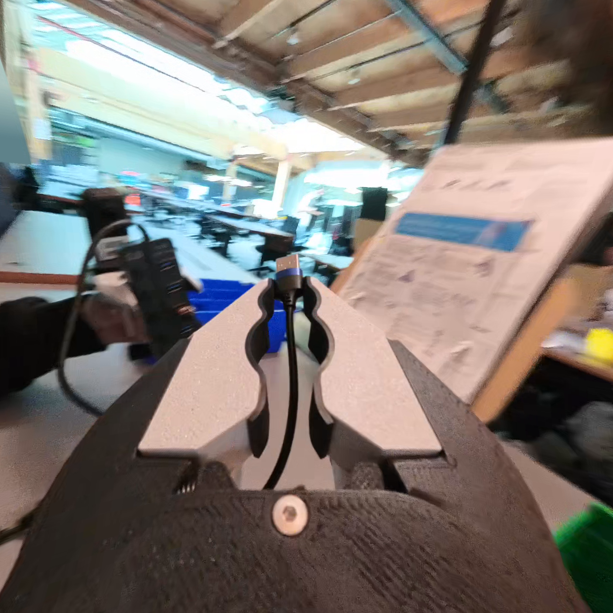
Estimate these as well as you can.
Quick check: how far is pixel <350, 71> from pixel <154, 73> in feet? Reply in plain English. Answer: Going straight from pixel <350, 71> to pixel <154, 73> covers 10.8 feet.
Has pixel <118, 44> got more than 7 feet of space between it and the camera? Reply YES or NO. Answer: YES
So which is further, pixel <424, 449> or pixel <573, 350>? Reply in plain English. Answer: Of pixel <424, 449> and pixel <573, 350>, the more distant from the viewpoint is pixel <573, 350>.
Does pixel <154, 73> sit beyond the 30 feet mark from the camera? Reply YES or NO. Answer: NO
What is the depth value of pixel <350, 71> in feet? Reply in plain English. Answer: Pixel <350, 71> has a depth from the camera of 16.6 feet.
quick check: pixel <574, 226> or pixel <342, 453> closer to cam? Reply in plain English. Answer: Comparing pixel <574, 226> with pixel <342, 453>, the nearer to the camera is pixel <342, 453>.
I need the actual distance from pixel <118, 44> to pixel <424, 449>, not the on-screen one. I need it in feet. Reply in plain English. Answer: distance from pixel <118, 44> to pixel <424, 449> is roughly 21.5 feet
